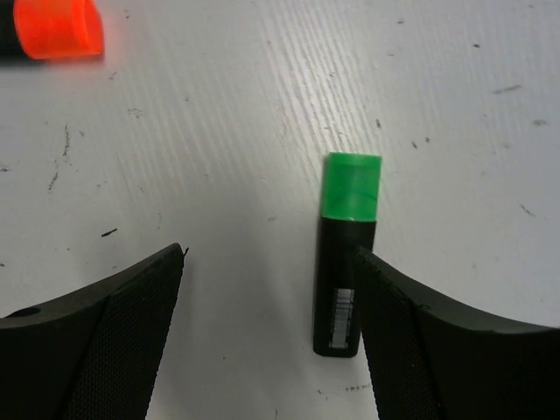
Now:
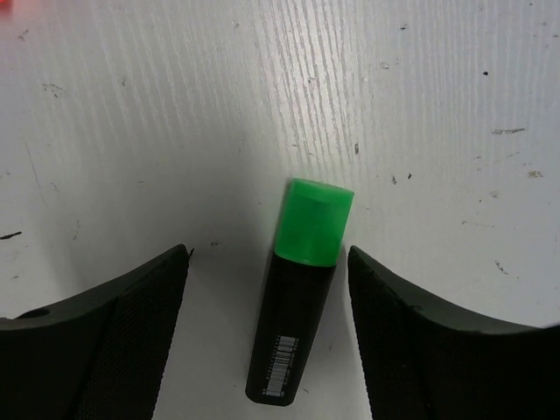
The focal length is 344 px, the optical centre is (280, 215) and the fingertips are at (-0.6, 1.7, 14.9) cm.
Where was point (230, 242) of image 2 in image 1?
[284, 215]
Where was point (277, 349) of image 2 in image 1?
[337, 302]
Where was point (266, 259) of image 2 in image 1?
[316, 226]
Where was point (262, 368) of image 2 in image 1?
[326, 322]
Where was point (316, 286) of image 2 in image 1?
[364, 237]
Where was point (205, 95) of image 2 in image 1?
[250, 99]
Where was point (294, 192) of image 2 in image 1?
[332, 162]
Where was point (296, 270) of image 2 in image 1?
[344, 226]
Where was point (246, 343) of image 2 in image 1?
[308, 305]
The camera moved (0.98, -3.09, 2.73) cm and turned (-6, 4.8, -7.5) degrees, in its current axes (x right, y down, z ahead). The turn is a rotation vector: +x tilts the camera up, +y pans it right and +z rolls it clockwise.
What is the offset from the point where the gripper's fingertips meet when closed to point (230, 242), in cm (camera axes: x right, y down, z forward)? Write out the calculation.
Match in image 1: (284, 215)
Lens distortion: small
Without the rotation = (284, 215) rotated by (6, -4.8, 7.5) degrees = (257, 178)
Disparity in y = 178 - 242 = -64 px
Pixels from centre = 178 - 215 = -37 px
Depth = (focal length * move down - pixels from centre * move ahead) / disparity = (344 * (-3.09) - (-37) * 2.73) / (-64) = (-1062.96 - (-101.01)) / (-64) = -961.95 / (-64) = 15.0 cm
Right of the camera = (x - centre x) * depth / focal length = (230 - 280) * 15.0 / 344 = -2.2 cm
Down from the camera = (y - centre y) * depth / focal length = (242 - 215) * 15.0 / 344 = 1.2 cm
From the fingertips = (right, down, depth) - fingertips = (-2.2, 1.2, 15.0) - (-0.6, 1.7, 14.9) = (-1.6, -0.5, 0.1) cm
Is that point where the fingertips would close? yes
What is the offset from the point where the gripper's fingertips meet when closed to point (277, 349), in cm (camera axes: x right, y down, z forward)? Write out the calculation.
Match in image 1: (337, 302)
Lens distortion: small
Without the rotation = (337, 302) rotated by (6, -4.8, 7.5) degrees = (298, 269)
Disparity in y = 269 - 349 = -80 px
Pixels from centre = 269 - 215 = 54 px
Depth = (focal length * move down - pixels from centre * move ahead) / disparity = (344 * (-3.09) - 54 * 2.73) / (-80) = (-1062.96 - 147.42) / (-80) = -1210.38 / (-80) = 15.1 cm
Right of the camera = (x - centre x) * depth / focal length = (277 - 280) * 15.1 / 344 = -0.1 cm
Down from the camera = (y - centre y) * depth / focal length = (349 - 215) * 15.1 / 344 = 5.9 cm
From the fingertips = (right, down, depth) - fingertips = (-0.1, 5.9, 15.1) - (-0.6, 1.7, 14.9) = (0.5, 4.2, 0.2) cm
Is that point where the fingertips would close? no
